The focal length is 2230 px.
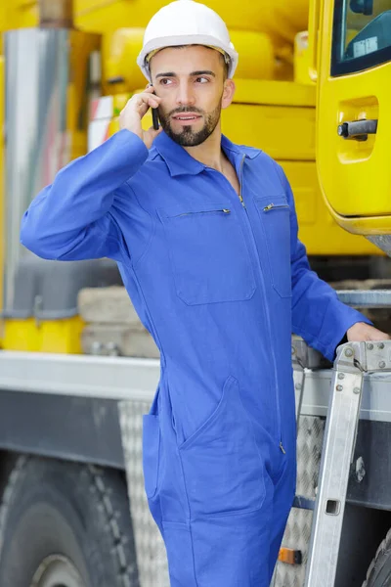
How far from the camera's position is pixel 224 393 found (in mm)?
4612

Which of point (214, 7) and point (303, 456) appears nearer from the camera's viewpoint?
point (303, 456)

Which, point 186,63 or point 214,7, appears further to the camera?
point 214,7

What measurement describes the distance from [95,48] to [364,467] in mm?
2591

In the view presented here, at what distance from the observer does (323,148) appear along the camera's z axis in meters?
4.91

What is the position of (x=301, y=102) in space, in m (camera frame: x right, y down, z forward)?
(0.30, -0.54, 6.32)

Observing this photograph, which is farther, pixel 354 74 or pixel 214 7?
pixel 214 7

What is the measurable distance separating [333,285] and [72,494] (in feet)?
3.46

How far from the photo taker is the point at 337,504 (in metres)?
4.56

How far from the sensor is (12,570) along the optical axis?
743 cm

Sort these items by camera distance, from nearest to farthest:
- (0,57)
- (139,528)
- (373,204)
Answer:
(373,204), (139,528), (0,57)

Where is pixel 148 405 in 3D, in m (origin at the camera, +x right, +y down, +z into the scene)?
(-0.13, 0.30, 5.90)

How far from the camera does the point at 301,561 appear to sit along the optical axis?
5213mm

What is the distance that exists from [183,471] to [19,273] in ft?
8.30

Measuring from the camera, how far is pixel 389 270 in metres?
6.63

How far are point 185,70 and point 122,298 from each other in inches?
65.2

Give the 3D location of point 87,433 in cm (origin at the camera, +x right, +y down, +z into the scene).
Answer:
(-31, 40, 637)

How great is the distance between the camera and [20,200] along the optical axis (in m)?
7.09

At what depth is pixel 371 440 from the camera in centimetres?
469

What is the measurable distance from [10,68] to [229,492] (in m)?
2.84

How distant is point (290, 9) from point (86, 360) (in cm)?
139

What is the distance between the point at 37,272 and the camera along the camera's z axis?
22.8 ft

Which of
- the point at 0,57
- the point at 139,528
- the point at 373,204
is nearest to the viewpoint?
the point at 373,204
